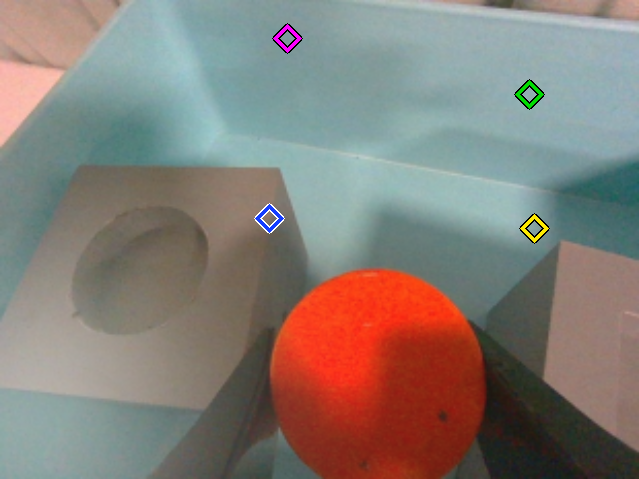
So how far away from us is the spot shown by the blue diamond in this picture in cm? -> Approx. 14.6 cm
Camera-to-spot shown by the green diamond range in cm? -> Approx. 19.0 cm
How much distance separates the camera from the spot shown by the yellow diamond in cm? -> Approx. 23.0 cm
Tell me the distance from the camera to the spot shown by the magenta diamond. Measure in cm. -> Approx. 20.7 cm
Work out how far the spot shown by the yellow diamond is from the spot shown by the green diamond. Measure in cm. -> Approx. 7.8 cm
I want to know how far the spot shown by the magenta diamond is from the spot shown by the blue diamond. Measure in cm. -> Approx. 11.6 cm
